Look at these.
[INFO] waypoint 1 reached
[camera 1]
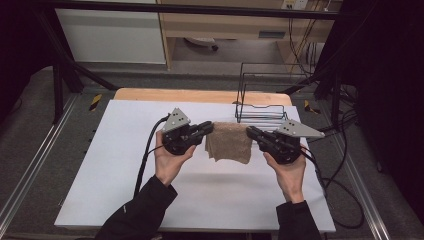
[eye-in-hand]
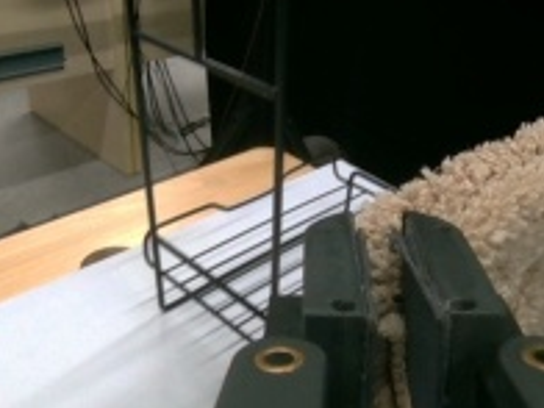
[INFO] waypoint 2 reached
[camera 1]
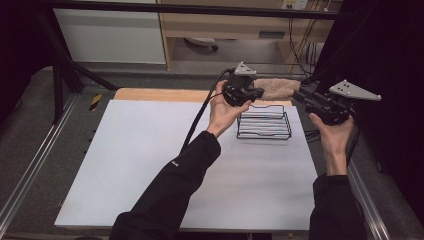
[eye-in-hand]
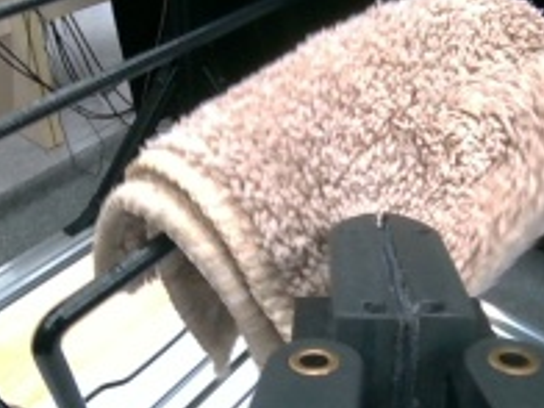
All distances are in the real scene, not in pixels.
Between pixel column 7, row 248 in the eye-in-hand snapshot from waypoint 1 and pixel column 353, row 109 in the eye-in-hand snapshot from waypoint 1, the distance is 115.9 cm.
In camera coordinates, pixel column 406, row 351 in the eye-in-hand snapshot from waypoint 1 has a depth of 9.1 cm.
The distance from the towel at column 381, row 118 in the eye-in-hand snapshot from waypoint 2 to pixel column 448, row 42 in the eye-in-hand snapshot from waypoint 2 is 3.7 cm.
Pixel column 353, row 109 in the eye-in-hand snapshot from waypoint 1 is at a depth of 153.7 cm.
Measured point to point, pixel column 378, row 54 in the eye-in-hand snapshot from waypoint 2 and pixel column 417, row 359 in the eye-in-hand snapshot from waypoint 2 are 7.9 cm apart.
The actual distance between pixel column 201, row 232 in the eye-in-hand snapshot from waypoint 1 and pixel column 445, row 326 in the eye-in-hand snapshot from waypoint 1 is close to 43.1 cm.
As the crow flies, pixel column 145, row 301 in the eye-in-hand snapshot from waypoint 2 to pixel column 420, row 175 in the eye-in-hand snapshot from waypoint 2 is 35.9 cm.
